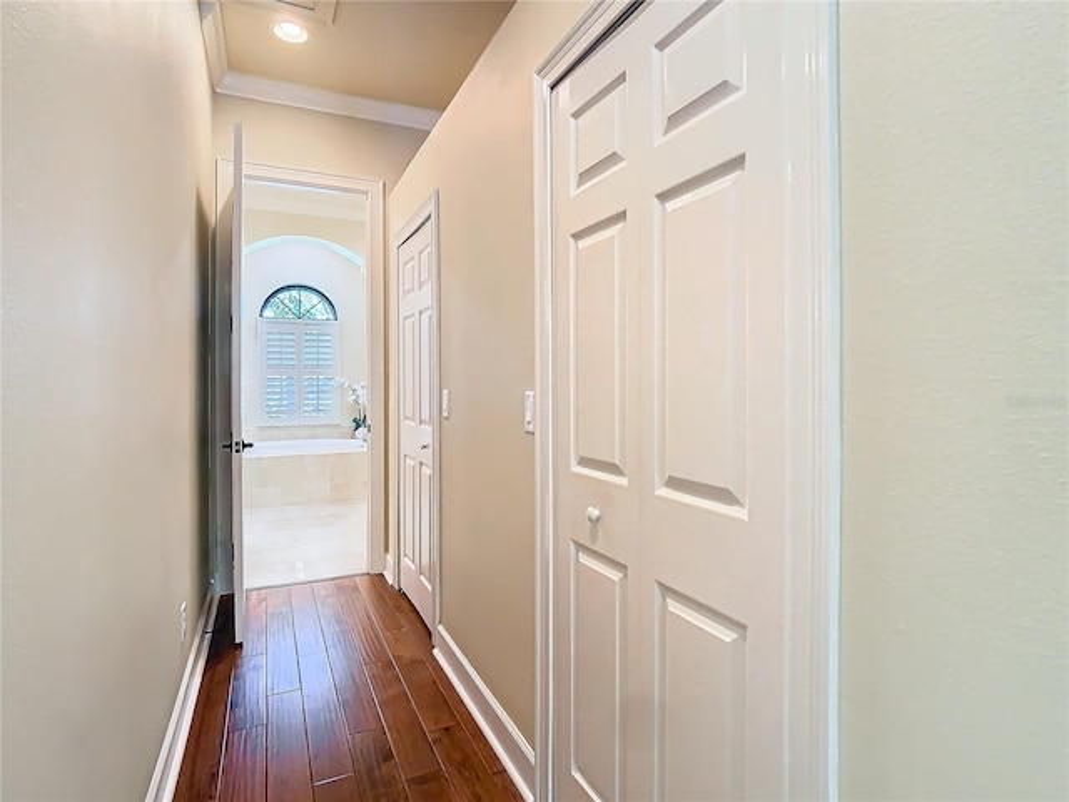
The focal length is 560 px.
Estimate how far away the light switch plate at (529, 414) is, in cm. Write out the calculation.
Edge pixels: (529, 390), (529, 433)
Actual size ≈ 12.9 cm
Size in the image = 433 − 390 = 43 px
Distance from the camera = focal length × actual size / size in the image = 560 × 12.9 / 43 = 168.0 cm
